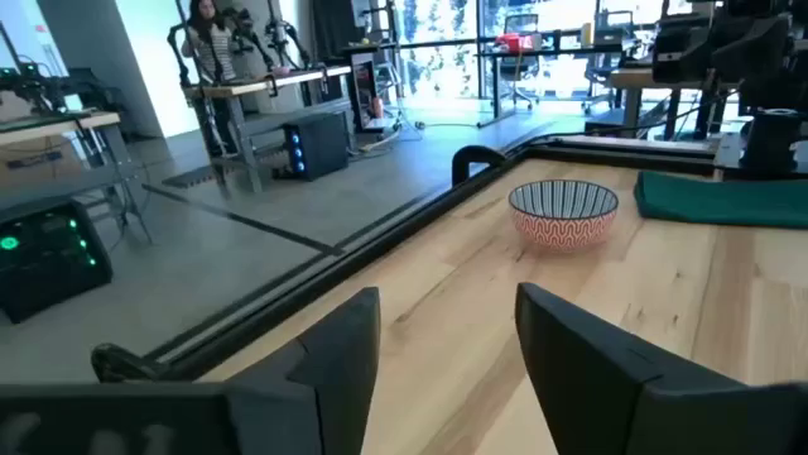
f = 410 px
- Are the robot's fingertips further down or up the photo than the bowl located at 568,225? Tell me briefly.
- The robot's fingertips are further down in the photo.
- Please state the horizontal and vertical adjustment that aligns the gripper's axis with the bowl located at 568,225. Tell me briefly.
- You'd move 161 mm to the right and 88 mm down.
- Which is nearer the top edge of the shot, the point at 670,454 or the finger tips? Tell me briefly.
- The finger tips are closer to the top edge than the point at 670,454.
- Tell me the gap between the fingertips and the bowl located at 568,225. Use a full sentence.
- From the fingertips, the distance to the bowl located at 568,225 comes to 368 mm.
